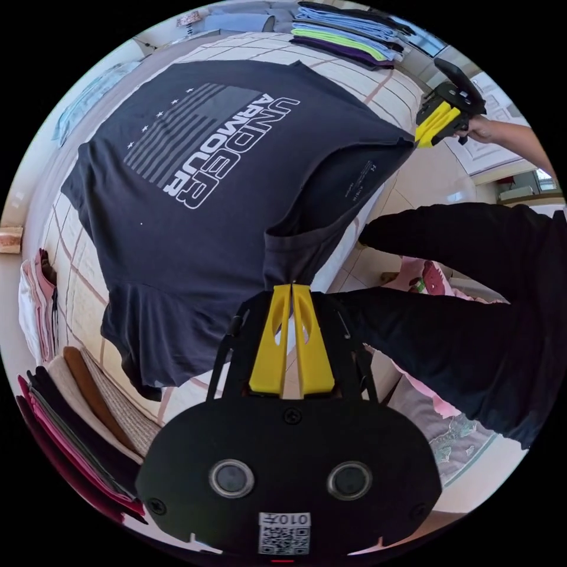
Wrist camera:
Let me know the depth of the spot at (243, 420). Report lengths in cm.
about 4.4 centimeters
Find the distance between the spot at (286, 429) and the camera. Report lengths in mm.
about 42 millimeters
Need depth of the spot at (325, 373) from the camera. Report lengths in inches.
about 2.6 inches
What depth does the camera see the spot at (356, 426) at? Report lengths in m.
about 0.041 meters
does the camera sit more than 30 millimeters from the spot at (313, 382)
yes
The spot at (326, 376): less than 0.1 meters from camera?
yes
